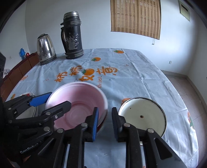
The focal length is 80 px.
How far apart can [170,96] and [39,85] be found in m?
0.560

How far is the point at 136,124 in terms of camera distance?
0.541 feet

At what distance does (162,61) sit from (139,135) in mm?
2317

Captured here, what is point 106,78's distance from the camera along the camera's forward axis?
0.974 ft

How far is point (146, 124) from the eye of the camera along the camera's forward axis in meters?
0.160

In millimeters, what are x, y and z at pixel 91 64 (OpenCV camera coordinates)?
(-66, -123, 388)

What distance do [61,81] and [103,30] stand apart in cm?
157.7

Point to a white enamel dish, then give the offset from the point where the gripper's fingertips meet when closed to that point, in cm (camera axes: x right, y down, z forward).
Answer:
[142, 116], offset (9.7, 3.3, 4.9)

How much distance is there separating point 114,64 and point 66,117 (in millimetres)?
333

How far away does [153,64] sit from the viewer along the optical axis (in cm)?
41.6

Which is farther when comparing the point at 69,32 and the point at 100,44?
the point at 100,44

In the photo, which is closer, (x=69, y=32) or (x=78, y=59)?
(x=69, y=32)

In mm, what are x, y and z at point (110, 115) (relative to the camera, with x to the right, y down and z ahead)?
(15, 65, 186)

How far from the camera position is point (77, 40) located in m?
0.407

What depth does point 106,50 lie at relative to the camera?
1.924 ft

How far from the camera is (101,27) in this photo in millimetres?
1283

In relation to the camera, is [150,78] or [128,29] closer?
[150,78]

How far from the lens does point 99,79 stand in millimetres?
293
